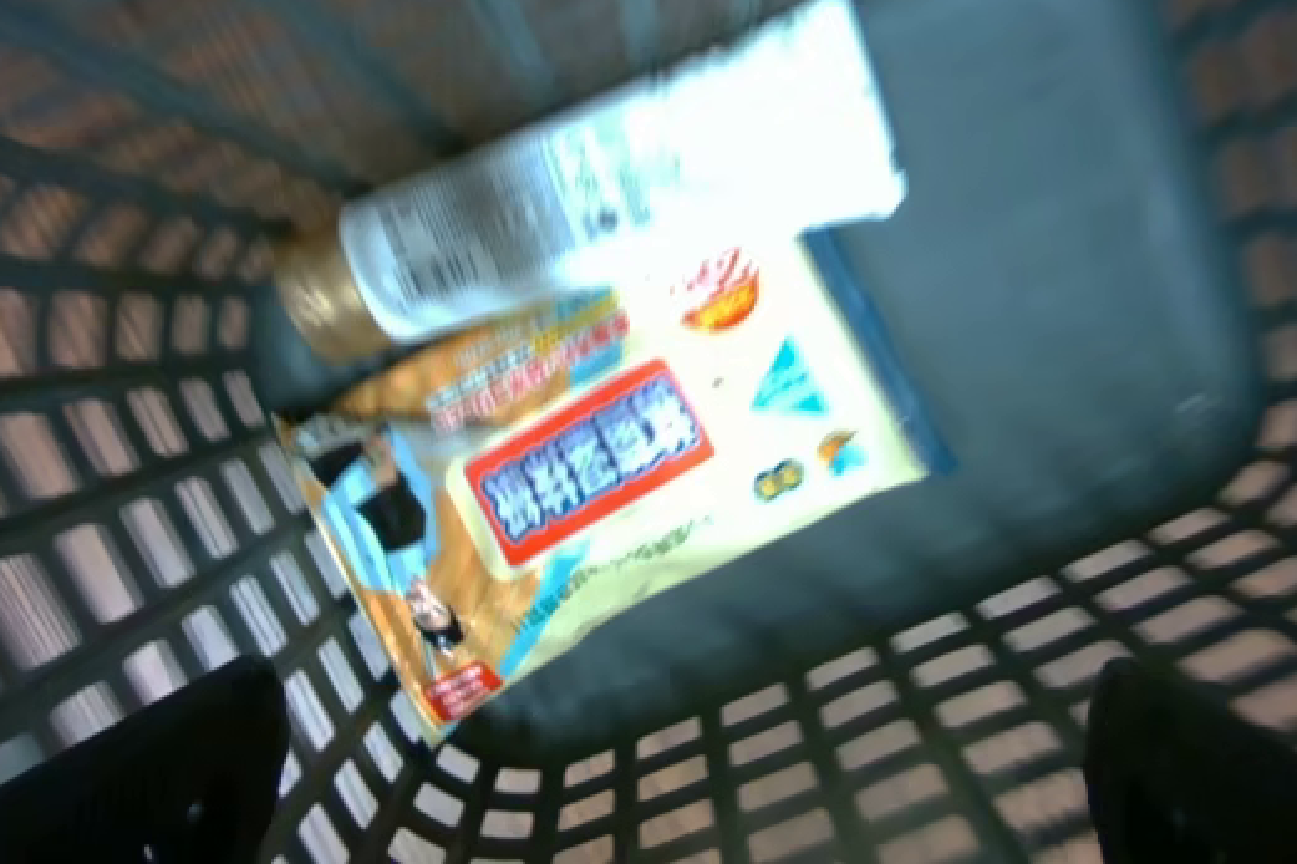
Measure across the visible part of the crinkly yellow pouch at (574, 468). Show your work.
Real size ~ 20.8 cm
Endpoints: (355, 586), (866, 312)
Apparent size = sqrt((866 - 355)**2 + (586 - 312)**2) = 580 px
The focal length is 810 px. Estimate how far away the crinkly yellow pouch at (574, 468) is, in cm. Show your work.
Depth = focal length * real size / apparent size = 810 * 20.8 / 580 = 29.0 cm
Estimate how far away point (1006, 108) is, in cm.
31.0
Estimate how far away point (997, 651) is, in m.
0.29
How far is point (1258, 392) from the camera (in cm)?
31.2
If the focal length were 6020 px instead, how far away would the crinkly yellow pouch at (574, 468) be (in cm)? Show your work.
Depth = focal length * real size / apparent size = 6020 * 20.8 / 580 = 215.9 cm
